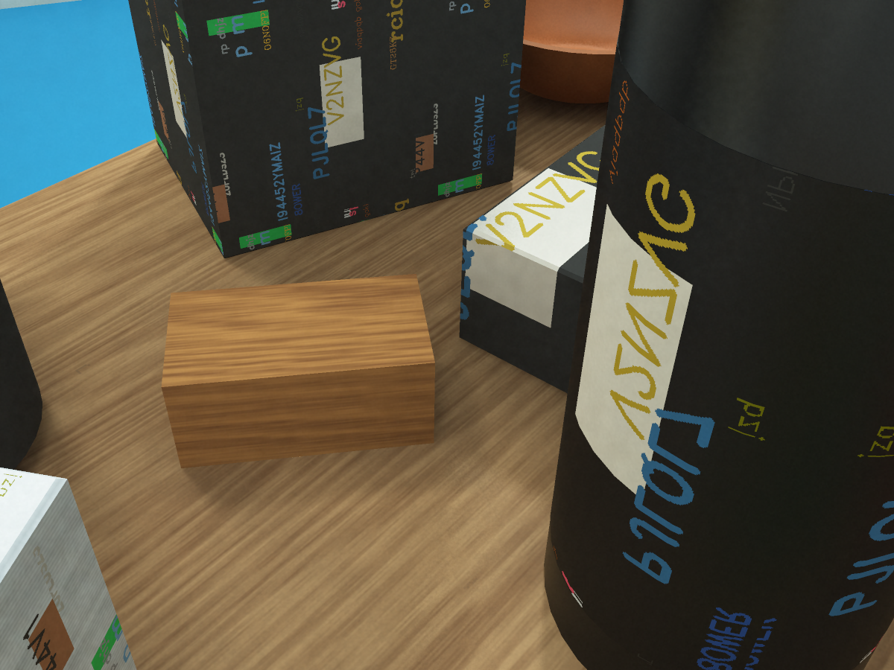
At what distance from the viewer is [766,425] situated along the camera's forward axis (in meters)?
0.12

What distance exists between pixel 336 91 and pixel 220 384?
3.76 inches

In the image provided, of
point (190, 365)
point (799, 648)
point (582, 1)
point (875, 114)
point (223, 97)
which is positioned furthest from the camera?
point (582, 1)

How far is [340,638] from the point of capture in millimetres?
182

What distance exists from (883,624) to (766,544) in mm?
39

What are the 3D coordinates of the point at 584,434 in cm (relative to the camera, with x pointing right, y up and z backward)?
(2.2, -1.6, -15.1)

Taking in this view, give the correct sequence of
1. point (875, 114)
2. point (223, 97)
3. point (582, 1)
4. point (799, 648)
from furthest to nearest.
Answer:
point (582, 1), point (223, 97), point (799, 648), point (875, 114)

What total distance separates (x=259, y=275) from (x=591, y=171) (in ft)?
0.31

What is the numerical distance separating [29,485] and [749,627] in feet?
0.34

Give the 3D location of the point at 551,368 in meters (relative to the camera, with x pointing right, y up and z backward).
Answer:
(0.025, -0.008, -0.231)

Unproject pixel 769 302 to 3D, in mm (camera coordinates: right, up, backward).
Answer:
(37, 4, -110)

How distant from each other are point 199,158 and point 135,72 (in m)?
2.09

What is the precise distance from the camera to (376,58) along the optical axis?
25.5cm

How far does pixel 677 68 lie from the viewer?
105 millimetres

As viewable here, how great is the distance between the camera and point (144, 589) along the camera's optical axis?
0.19 meters

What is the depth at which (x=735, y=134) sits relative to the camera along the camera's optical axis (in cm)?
10.2

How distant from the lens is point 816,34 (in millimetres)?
91

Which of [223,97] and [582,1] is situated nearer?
[223,97]

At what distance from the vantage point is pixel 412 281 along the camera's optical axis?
0.737ft

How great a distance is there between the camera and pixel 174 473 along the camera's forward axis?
0.21m

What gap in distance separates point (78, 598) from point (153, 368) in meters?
0.12

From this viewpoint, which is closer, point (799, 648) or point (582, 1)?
point (799, 648)

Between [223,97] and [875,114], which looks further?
[223,97]
